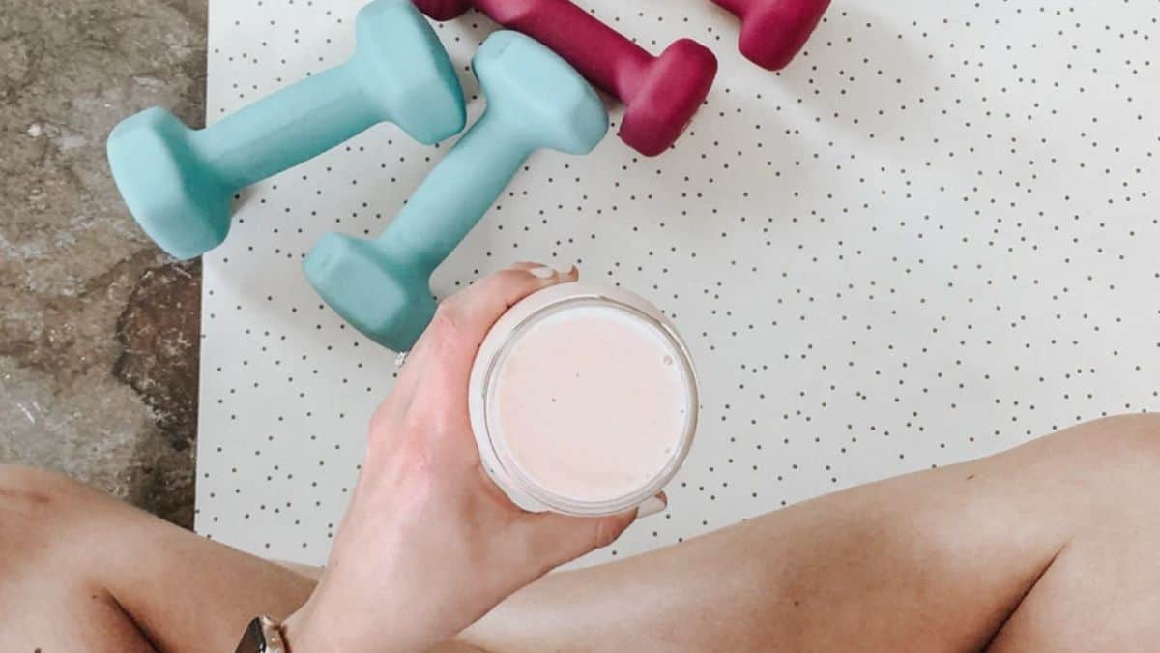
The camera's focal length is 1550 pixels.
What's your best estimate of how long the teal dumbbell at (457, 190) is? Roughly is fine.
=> 7 inches.
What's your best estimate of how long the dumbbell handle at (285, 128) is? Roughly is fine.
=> 4 inches.
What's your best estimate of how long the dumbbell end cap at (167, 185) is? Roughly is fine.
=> 3 inches.
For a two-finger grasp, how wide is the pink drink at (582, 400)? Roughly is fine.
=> 3 inches.
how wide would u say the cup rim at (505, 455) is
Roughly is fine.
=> 3 inches.
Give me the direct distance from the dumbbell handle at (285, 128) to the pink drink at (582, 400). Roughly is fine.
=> 13 inches.
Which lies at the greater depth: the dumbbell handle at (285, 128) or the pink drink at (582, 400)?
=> The dumbbell handle.
